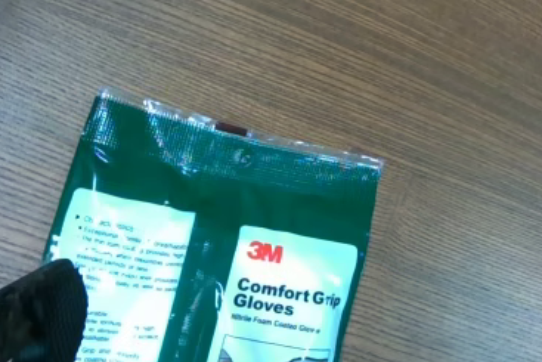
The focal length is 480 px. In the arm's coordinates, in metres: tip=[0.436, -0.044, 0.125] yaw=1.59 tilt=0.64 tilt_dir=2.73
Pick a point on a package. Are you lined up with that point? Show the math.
Package: at (210, 228)
Where the gripper would land, going straight down: (246, 222)
Offset right in the image ≈ -0.016 m
Offset up in the image ≈ -0.002 m
Image right, in the arm's axes = (cos(yaw), sin(yaw)) = (cos(1.59), sin(1.59)) = (-0.019, 1.000)
Image up, in the arm's axes = (-sin(yaw), cos(yaw)) = (-1.000, -0.019)
Move = offset right × image right + offset up × image up = -0.016 × (-0.019, 1.000) + (-0.002) × (-1.000, -0.019) = (0.002, -0.016) m
Goal = tip + move = (0.436, -0.044) + (0.002, -0.016) = (0.438, -0.060) m
Length of the move = √(0.002² + (-0.016)²) = 0.016 m
Lined up (within 0.02 m)? 0.016 < 0.02, so yes
